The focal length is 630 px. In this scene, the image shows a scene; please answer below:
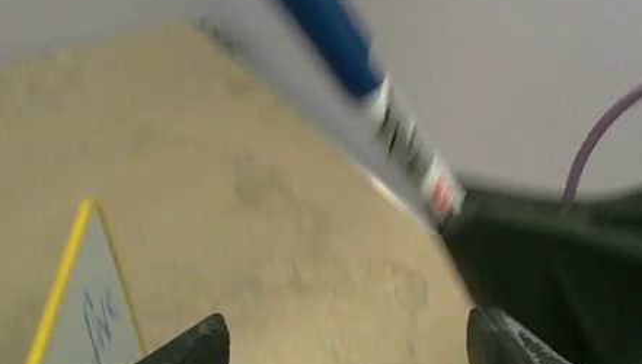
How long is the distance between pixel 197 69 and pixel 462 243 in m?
0.77

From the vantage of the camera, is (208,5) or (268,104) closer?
(268,104)

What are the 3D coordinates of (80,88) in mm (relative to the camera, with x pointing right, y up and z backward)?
(-279, 109, -778)

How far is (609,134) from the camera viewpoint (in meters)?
0.68

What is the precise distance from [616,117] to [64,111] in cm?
61.5

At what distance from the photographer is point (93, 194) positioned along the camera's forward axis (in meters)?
0.68

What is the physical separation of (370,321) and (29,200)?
36.6cm

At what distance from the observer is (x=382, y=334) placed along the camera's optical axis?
0.68 metres

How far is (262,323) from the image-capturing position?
24.96 inches

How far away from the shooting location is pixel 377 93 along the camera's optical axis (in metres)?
0.14

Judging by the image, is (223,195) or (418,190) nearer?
(418,190)

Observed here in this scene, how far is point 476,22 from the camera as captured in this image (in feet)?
2.40

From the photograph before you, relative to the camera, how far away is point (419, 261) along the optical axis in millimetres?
775

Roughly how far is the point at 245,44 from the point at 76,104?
315 millimetres

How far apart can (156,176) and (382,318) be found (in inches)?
11.68

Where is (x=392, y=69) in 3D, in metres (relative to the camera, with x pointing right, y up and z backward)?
(0.097, 0.149, -0.835)

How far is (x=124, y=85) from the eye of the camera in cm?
80.7

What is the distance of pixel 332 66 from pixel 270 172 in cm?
65.5

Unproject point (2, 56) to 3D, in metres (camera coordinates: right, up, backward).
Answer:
(-0.358, 0.141, -0.760)

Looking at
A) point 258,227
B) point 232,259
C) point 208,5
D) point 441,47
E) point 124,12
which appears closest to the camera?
point 232,259

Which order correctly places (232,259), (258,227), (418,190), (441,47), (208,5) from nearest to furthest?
(418,190) < (232,259) < (258,227) < (441,47) < (208,5)

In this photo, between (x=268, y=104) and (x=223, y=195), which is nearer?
(x=223, y=195)

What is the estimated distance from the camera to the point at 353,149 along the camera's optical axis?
2.957 feet
